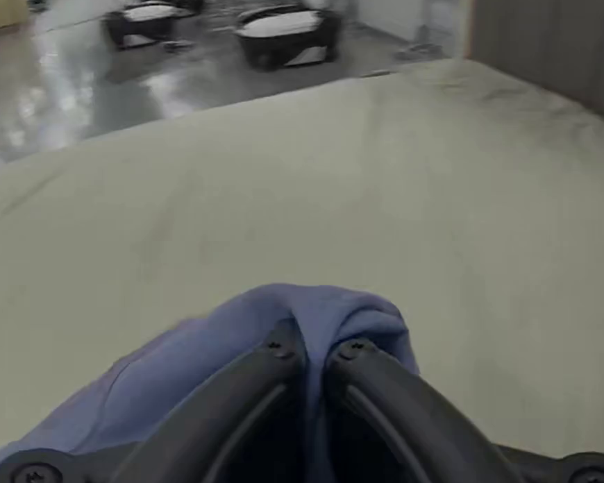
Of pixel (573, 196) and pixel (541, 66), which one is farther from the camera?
pixel (541, 66)
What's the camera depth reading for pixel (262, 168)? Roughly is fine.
68 centimeters
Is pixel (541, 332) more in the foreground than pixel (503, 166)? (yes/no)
yes
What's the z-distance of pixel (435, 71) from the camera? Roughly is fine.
102 centimeters
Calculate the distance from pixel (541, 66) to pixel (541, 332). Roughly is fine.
83 centimeters
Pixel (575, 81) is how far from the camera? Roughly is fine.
79 centimeters
